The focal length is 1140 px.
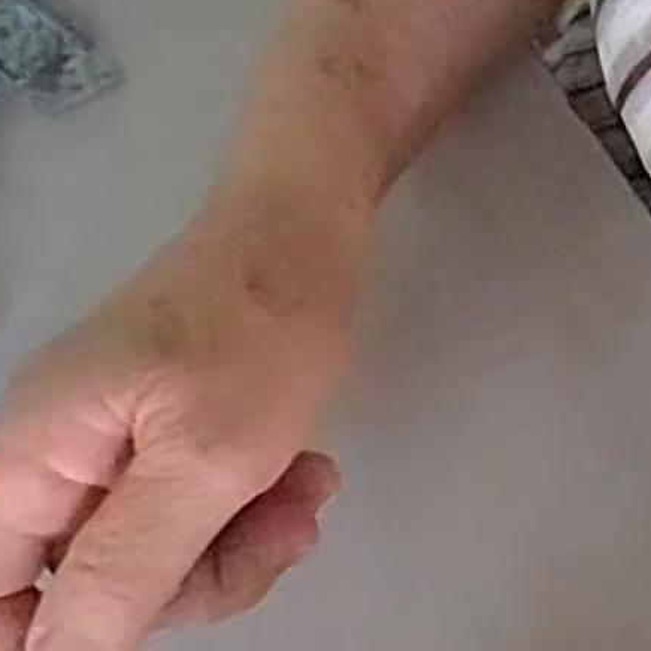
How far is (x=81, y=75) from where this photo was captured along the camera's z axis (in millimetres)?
402

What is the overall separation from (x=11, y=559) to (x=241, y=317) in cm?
7.6

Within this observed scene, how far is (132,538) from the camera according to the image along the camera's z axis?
253 mm

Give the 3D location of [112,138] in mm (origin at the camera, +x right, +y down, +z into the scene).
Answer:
(-72, -64, 389)

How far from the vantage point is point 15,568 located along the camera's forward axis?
271 millimetres

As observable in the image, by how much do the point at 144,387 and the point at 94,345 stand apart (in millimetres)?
18

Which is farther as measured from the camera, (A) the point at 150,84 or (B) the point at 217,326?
(A) the point at 150,84

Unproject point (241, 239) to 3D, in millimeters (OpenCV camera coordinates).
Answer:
(-20, -21, 277)

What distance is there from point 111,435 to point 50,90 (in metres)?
0.18

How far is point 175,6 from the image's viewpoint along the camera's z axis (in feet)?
1.29

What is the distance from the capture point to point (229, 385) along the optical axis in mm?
259

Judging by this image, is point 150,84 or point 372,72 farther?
point 150,84

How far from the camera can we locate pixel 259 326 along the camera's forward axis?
10.47 inches

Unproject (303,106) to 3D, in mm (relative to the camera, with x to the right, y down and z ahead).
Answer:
(-6, -58, 301)

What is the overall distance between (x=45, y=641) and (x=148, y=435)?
5.1 cm

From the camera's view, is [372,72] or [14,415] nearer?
[14,415]

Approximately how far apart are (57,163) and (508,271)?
15.4cm

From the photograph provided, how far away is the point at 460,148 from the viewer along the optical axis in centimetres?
37.9

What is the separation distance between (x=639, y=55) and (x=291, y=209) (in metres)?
0.10

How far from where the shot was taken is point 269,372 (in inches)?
10.40

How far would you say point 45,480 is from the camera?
0.860 ft

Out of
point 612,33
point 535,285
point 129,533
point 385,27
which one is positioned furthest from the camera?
point 535,285

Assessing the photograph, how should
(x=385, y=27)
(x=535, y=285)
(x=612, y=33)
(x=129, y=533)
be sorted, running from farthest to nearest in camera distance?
(x=535, y=285)
(x=385, y=27)
(x=612, y=33)
(x=129, y=533)
